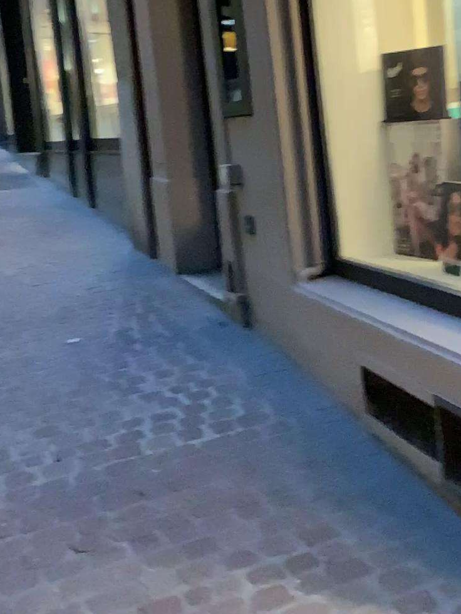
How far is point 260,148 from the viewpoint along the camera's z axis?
3.83 meters

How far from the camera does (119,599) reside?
2395mm

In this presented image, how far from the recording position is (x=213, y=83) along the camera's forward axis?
433 centimetres

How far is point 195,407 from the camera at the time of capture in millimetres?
3532

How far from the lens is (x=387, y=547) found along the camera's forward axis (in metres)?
2.43

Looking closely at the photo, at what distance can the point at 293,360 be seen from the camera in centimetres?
381

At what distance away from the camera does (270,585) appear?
2.35m

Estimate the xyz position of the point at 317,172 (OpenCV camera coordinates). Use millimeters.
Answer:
(315, -490, 3618)

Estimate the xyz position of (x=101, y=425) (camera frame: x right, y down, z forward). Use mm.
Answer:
(-430, 394, 3476)

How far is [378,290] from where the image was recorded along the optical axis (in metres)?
3.21

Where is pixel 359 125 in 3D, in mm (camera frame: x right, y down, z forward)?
(472, -664, 3608)

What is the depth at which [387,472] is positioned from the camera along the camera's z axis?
2834 millimetres
